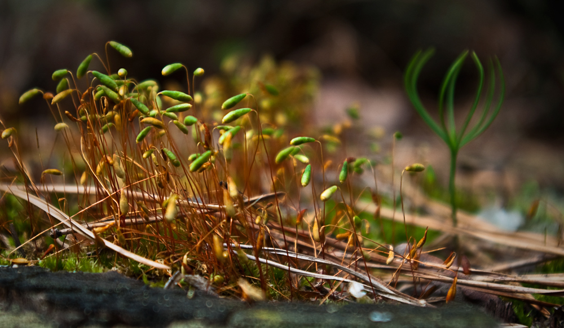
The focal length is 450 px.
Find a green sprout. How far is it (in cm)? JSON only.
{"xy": [449, 117], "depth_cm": 13.6}
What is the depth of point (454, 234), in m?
0.14
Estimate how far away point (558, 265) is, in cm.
13.4
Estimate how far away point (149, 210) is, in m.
0.11
